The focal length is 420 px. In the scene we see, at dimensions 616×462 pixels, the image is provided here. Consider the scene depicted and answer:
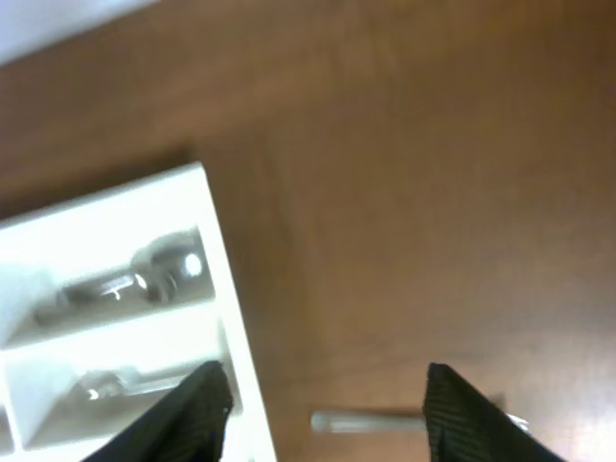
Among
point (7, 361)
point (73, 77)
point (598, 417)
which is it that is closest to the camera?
point (598, 417)

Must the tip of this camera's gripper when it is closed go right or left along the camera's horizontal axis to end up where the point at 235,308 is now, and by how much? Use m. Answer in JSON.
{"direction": "left", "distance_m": 0.065}

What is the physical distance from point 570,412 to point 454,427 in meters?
0.363

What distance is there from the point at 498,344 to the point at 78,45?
51.4 centimetres

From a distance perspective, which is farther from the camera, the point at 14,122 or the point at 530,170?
the point at 14,122

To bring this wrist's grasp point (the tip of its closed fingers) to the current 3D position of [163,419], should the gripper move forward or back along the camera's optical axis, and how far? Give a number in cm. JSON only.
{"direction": "back", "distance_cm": 2.8}

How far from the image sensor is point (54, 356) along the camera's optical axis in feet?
1.480

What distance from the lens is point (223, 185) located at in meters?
0.413

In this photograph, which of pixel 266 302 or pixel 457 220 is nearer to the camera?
pixel 457 220

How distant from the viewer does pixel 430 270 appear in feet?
1.222

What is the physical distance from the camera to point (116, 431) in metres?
0.392

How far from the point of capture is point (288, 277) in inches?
15.76

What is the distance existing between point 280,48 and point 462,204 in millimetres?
226

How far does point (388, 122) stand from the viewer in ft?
1.242

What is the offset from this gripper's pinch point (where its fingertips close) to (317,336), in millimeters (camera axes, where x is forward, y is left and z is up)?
(301, -6, -66)

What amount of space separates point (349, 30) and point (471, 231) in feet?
0.711

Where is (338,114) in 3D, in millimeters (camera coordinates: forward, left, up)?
(388, -29, 109)

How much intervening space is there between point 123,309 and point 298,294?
0.555ft

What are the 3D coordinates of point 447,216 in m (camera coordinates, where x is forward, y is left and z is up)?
(0.369, -0.125, 0.013)

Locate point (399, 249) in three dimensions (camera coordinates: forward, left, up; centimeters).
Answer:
(37.8, -8.4, -1.7)

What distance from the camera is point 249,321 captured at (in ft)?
1.343

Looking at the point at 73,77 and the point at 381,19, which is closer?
the point at 381,19

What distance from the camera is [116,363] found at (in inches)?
17.36

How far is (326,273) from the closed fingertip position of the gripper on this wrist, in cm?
29.8

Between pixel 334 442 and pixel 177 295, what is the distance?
203 mm

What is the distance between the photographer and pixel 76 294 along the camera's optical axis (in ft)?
1.471

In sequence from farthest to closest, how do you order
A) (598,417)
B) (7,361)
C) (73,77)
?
(73,77), (7,361), (598,417)
